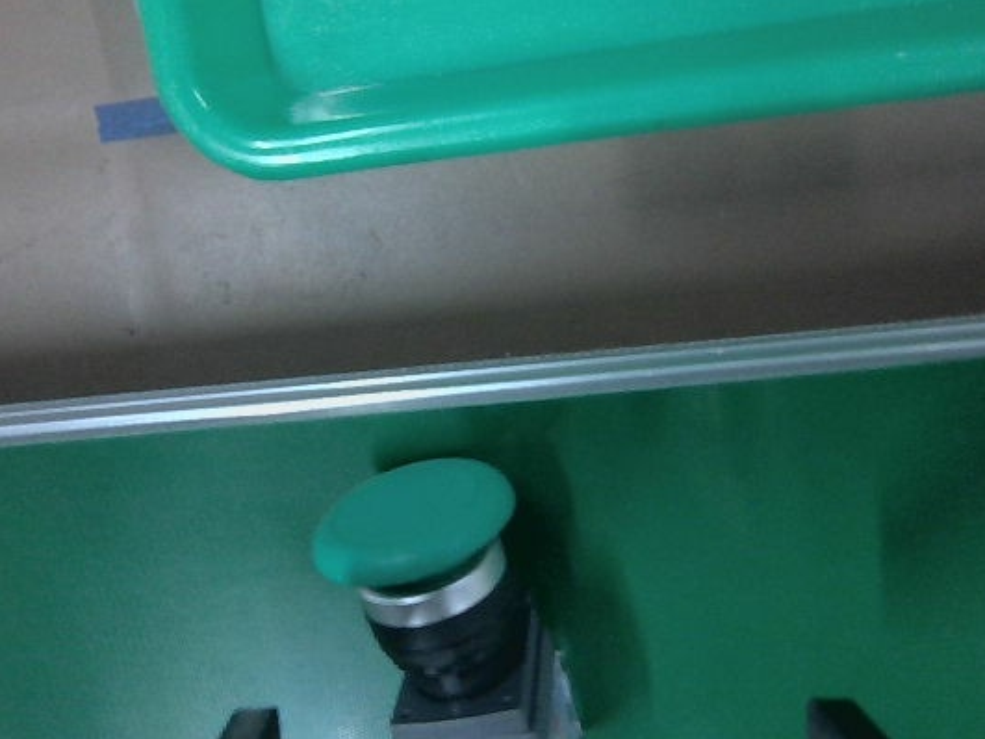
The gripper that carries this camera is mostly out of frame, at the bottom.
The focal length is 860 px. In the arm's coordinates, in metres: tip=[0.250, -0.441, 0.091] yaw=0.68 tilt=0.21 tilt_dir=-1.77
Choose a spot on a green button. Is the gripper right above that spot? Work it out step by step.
Green button: pixel (416, 518)
Where the gripper would land: (538, 723)
Gap right in the picture ≈ -0.024 m
Gap up in the picture ≈ 0.036 m
Picture right, in the arm's axes = (cos(yaw), sin(yaw)) = (cos(0.68), sin(0.68)) = (0.778, 0.629)
Picture up, in the arm's axes = (-sin(yaw), cos(yaw)) = (-0.629, 0.778)
Move = gap right × picture right + gap up × picture up = -0.024 × (0.778, 0.629) + 0.036 × (-0.629, 0.778) = (-0.041, 0.013) m
Target = tip + move = (0.250, -0.441) + (-0.041, 0.013) = (0.209, -0.428) m
Distance to move = √((-0.041)² + 0.013²) = 0.043 m
Lined up (within 0.02 m)? 0.043 ≥ 0.02, so no
